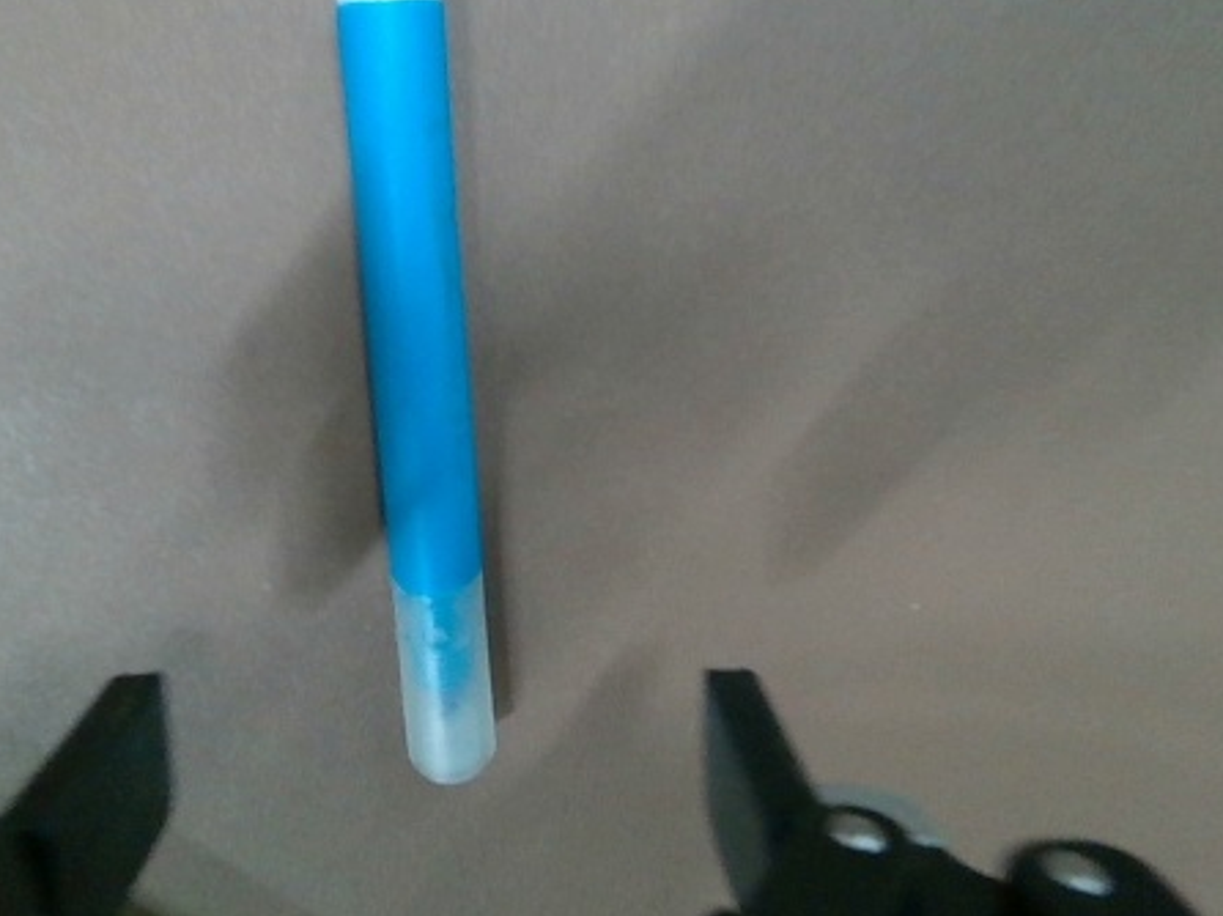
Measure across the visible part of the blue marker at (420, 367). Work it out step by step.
Actual span ≈ 1.5 cm
Edge pixels: (371, 372), (467, 364)
Span in the image = sqrt((467 - 371)^2 + (372 - 364)^2) = 96 px
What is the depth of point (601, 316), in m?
0.175
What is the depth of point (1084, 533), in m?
0.187
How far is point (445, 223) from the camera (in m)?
0.162
